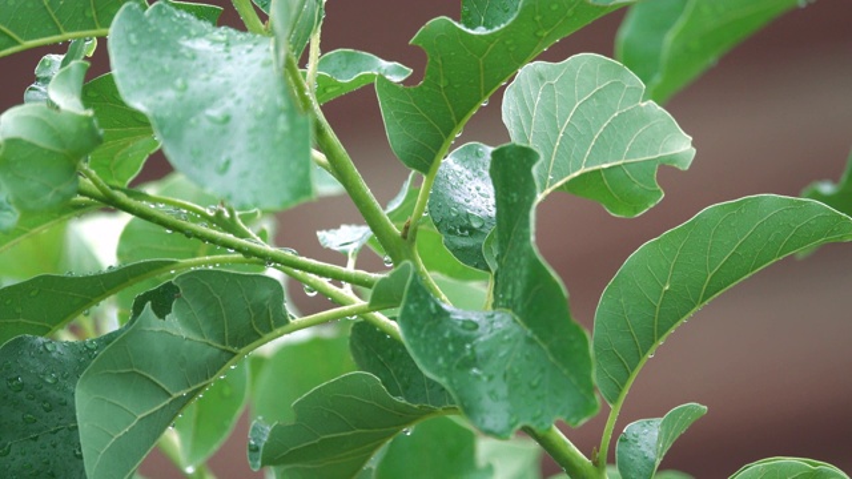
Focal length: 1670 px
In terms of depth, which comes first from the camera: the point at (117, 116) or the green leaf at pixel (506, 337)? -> The green leaf at pixel (506, 337)
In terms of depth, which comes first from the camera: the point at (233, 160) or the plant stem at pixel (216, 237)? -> The point at (233, 160)
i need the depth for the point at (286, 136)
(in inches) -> 23.0 in
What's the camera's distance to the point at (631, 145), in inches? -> 31.2 in
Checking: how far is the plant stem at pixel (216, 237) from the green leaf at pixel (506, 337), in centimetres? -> 15.6 cm
